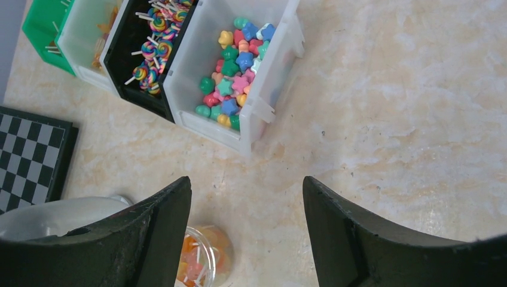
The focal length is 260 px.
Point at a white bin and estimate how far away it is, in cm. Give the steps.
Pixel: (217, 12)
Endpoints: (183, 39), (283, 83)
Size in the image = √((283 - 183)² + (83 - 39)²) = 109 px
Physical size ≈ 13.1 cm
Distance from the camera = focal length × physical size / size in the image = 260 × 13.1 / 109 = 31.2 cm
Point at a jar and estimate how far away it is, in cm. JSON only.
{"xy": [205, 267], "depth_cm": 28.9}
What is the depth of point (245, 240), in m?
0.32
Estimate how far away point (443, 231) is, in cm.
24.6
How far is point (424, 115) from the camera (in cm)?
26.7
